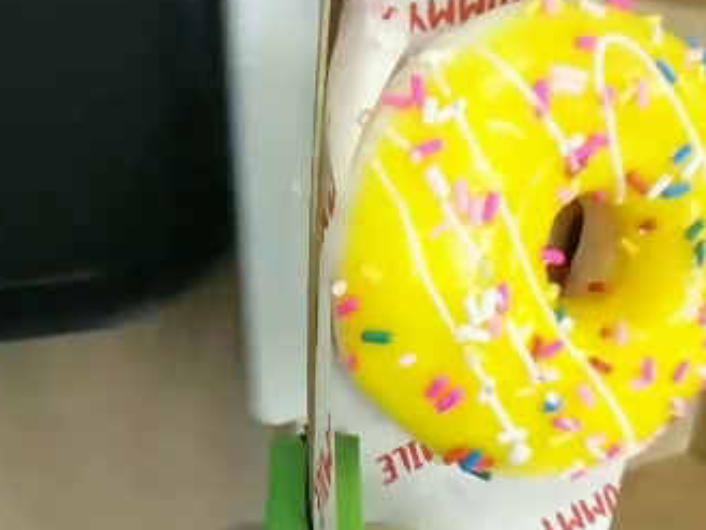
Operator: Tell which is farther away: point (395, 361) or point (3, 337).
Robot: Point (3, 337).
Operator: When you look at this photo, can you tell me which of the two, point (91, 496) or point (393, 226), is positioned farther away from the camera that took it?
Robot: Point (91, 496).
Operator: Need depth of point (543, 123) from the camera.
Robot: About 11 centimeters.
Operator: Please tell me the depth of point (239, 200) as seen from the camera.
Robot: About 23 centimeters.
Operator: I'm checking: point (649, 265) further than 18 centimeters from the camera? Answer yes or no.
Robot: No.
